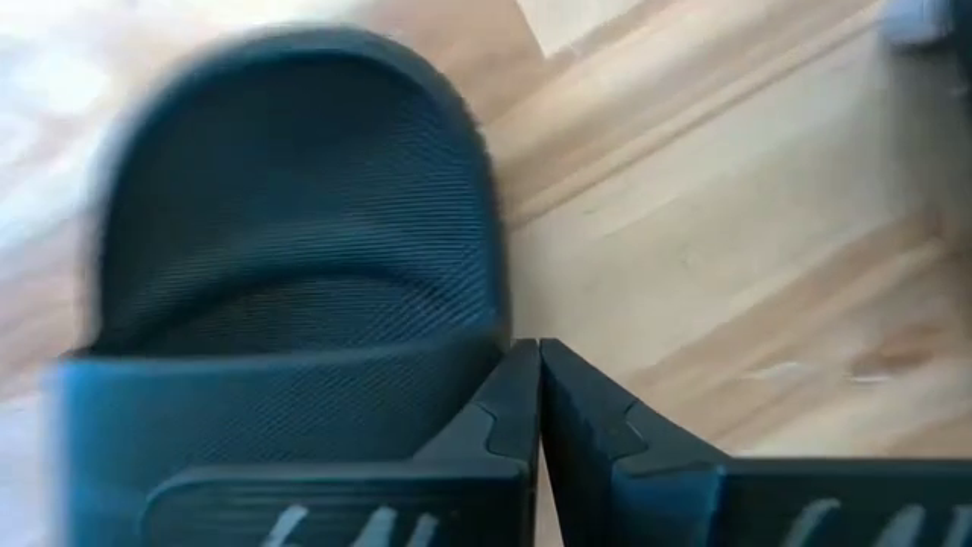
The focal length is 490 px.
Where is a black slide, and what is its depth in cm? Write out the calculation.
Location: (289, 327)
Opposite edges: (96, 287), (506, 287)
Apparent span = 506 − 96 = 410 px
True span ≈ 11.3 cm
Distance from the camera = focal length × true span / apparent span = 490 × 11.3 / 410 = 13.5 cm
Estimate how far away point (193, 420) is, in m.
0.138
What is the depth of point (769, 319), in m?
0.131
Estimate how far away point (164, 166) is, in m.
0.124
